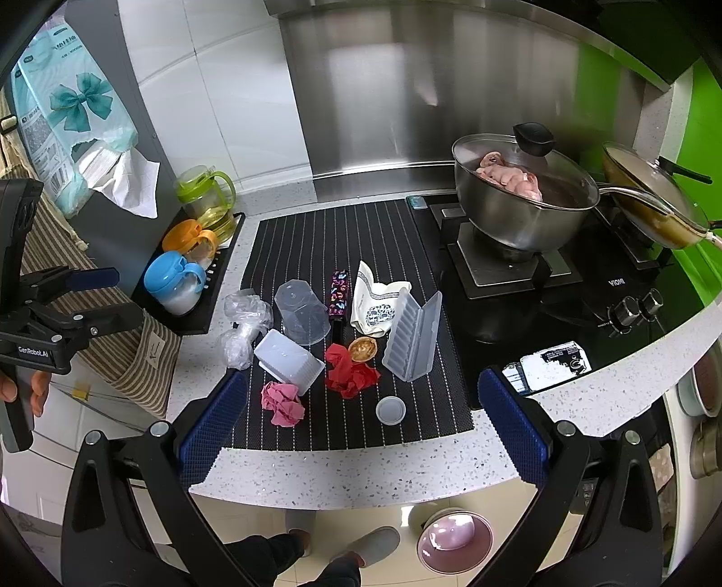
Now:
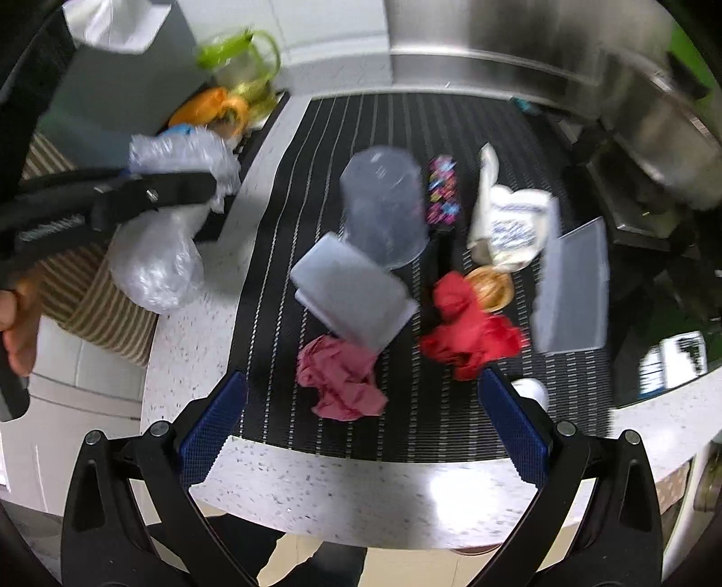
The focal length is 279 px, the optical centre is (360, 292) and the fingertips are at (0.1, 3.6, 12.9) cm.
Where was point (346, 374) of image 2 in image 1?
[284, 397]
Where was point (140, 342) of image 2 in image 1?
[161, 400]
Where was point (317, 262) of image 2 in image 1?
[267, 346]
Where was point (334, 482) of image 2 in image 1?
[288, 466]
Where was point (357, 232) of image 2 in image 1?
[288, 327]
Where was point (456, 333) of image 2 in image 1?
[336, 373]
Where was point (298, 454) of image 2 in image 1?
[267, 452]
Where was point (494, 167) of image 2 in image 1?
[367, 273]
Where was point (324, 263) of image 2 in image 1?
[271, 346]
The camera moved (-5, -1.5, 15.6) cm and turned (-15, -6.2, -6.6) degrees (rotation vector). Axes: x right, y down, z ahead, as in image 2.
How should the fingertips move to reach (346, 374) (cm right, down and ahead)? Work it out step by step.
In image 1: (284, 397)
Lens distortion: too large to triangulate
Depth ≈ 14.4 cm
Right of the camera ≈ -0.7 cm
Down from the camera ≈ 4.4 cm
From the fingertips = (right, down, depth) - fingertips = (-0.7, 4.4, 14.4) - (0.1, 3.6, 12.9) = (-0.8, 0.8, 1.5) cm
Would closing now pinch that exact spot? maybe
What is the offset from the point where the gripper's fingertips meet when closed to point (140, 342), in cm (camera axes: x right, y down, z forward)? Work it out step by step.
In image 1: (161, 400)
Lens distortion: too large to triangulate
Depth ≈ 20.3 cm
Right of the camera ≈ -21.1 cm
Down from the camera ≈ 4.8 cm
From the fingertips = (right, down, depth) - fingertips = (-21.1, 4.8, 20.3) - (0.1, 3.6, 12.9) = (-21.2, 1.2, 7.4) cm
Would closing now pinch that exact spot? no
